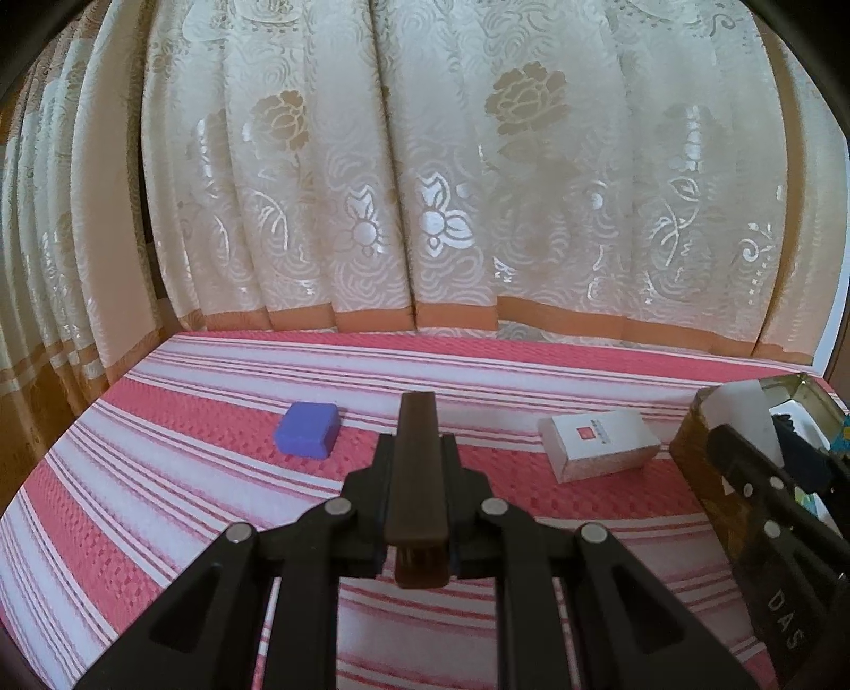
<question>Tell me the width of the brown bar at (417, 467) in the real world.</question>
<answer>1.5 cm</answer>
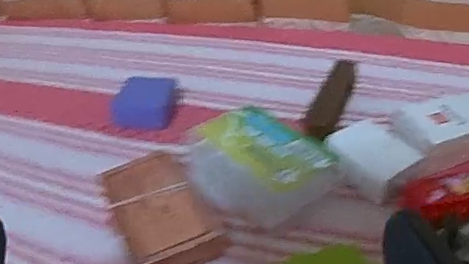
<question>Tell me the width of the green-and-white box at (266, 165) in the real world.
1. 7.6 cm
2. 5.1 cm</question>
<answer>1</answer>
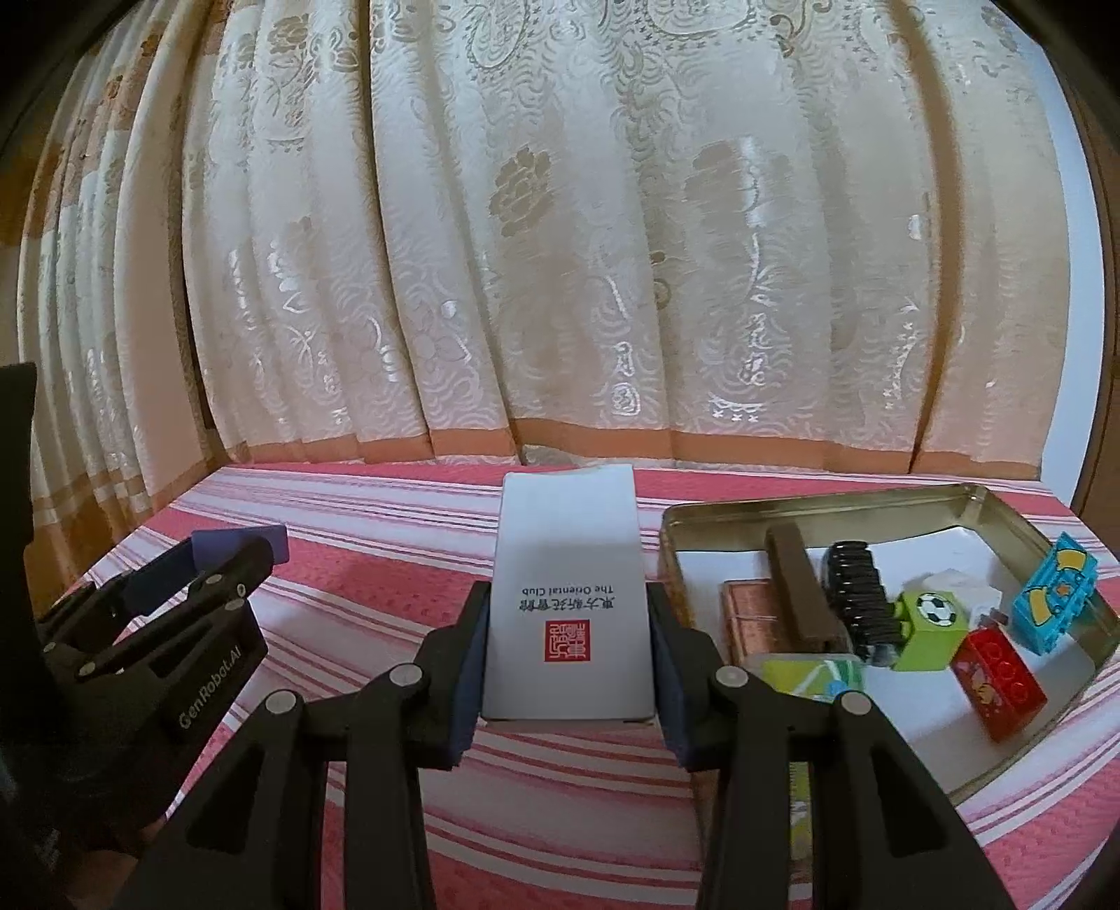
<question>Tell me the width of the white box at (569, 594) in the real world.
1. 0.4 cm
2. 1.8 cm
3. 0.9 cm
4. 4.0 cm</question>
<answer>4</answer>
